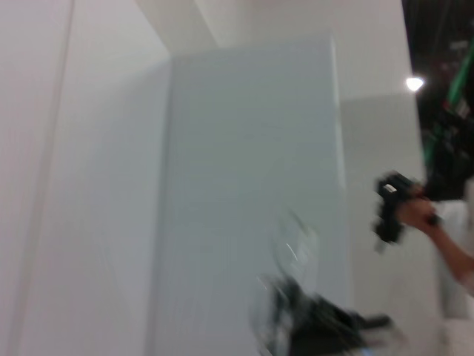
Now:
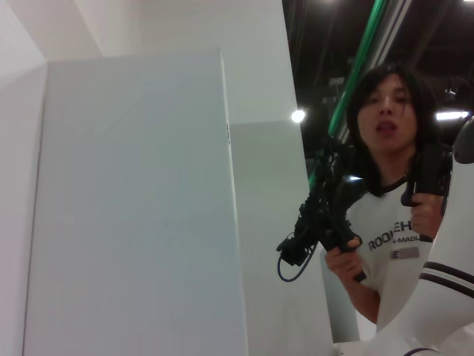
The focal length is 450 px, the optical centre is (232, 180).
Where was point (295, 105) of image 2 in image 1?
[410, 76]
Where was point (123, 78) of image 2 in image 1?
[237, 66]
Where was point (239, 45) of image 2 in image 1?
[349, 17]
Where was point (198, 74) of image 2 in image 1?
[308, 58]
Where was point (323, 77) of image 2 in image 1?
[443, 41]
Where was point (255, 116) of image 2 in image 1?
[366, 91]
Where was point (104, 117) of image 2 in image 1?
[221, 104]
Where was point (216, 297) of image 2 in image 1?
[327, 272]
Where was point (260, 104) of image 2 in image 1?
[371, 78]
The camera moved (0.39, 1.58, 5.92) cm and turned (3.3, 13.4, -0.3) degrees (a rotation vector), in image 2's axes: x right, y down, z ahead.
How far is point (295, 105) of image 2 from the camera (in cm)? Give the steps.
Same point in image 1: (410, 76)
Lens distortion: small
Without the rotation = (410, 76) rotated by (-3.3, -13.4, 0.3) degrees = (296, 109)
Disparity in y = 109 − 105 = 4 px, too small to triangulate
Estimated depth ≈ 220.1 cm
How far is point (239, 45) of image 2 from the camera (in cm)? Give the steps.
Same point in image 1: (349, 17)
Lens distortion: small
Without the rotation = (349, 17) rotated by (-3.3, -13.4, 0.3) degrees = (241, 51)
Disparity in y = 51 − 45 = 6 px, too small to triangulate
Estimated depth ≈ 234.9 cm
